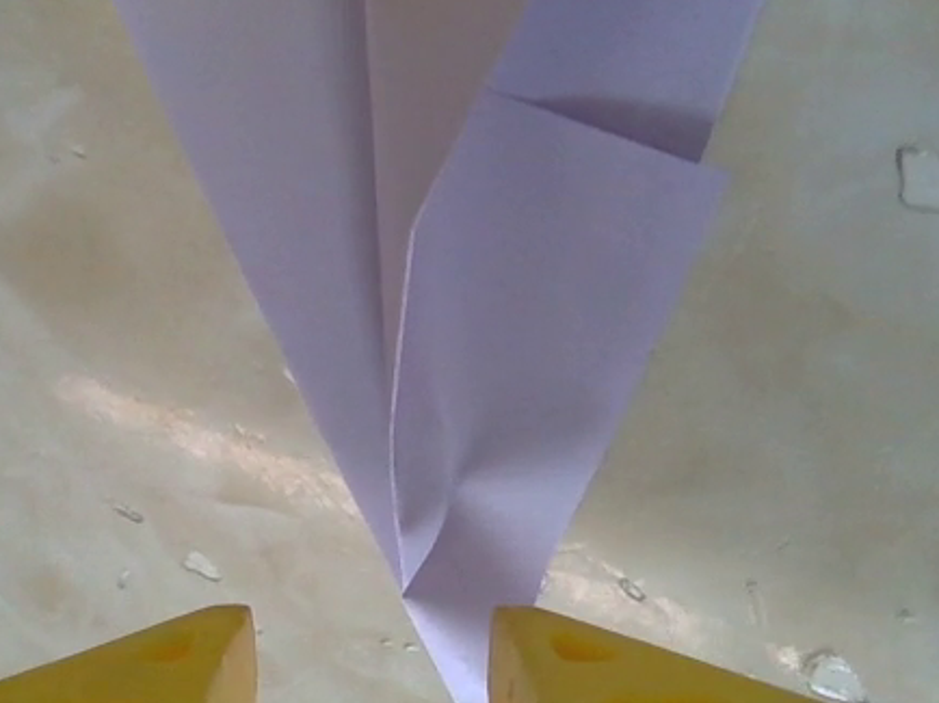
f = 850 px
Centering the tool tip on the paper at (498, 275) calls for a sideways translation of 19 mm right.
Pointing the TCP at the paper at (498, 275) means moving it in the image up.
